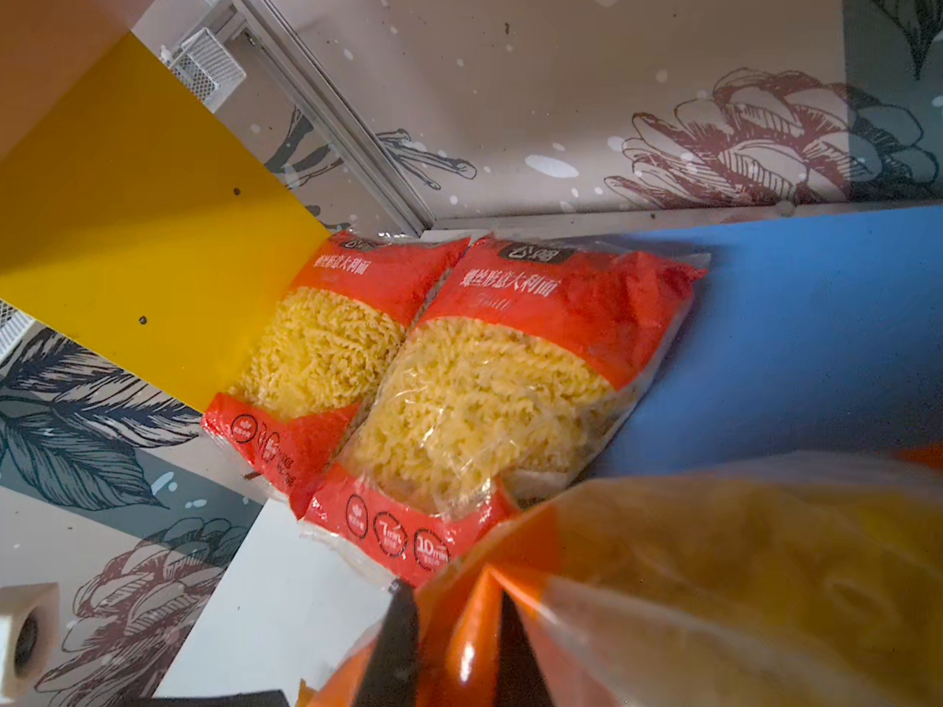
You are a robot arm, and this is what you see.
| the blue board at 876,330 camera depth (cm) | 21.4 |
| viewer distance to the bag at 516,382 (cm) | 25.1 |
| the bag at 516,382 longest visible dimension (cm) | 19.1 |
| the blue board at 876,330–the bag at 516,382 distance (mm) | 157 |
